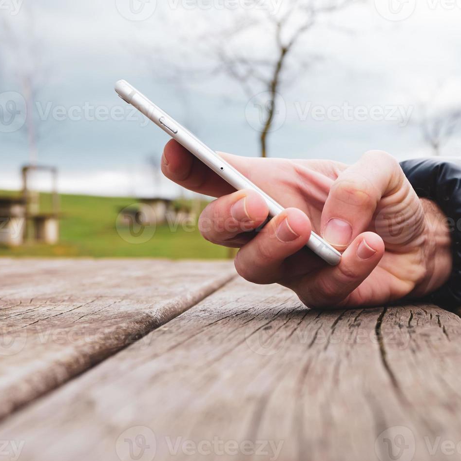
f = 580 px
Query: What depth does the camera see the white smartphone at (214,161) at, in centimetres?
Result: 27
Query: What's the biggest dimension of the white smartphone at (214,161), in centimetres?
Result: 13
